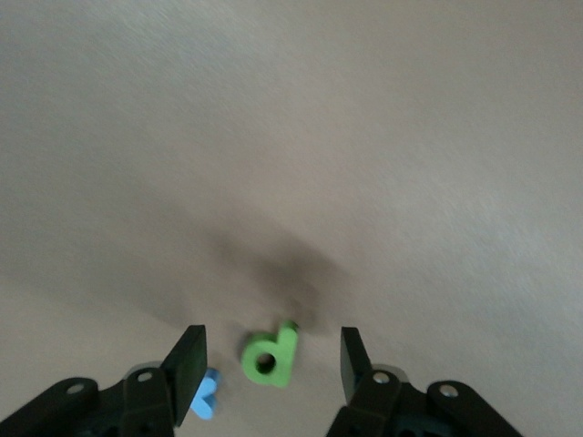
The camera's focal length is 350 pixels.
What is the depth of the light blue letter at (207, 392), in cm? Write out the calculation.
Real span: about 2.5 cm
Edge pixels: (199, 417), (215, 369)
Apparent span = sqrt((215 - 199)^2 + (417 - 369)^2) = 51 px
Distance = focal length * real span / apparent span = 350 * 2.5 / 51 = 17.2 cm
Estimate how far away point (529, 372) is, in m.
0.18
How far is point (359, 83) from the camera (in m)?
0.15
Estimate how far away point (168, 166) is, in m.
0.16
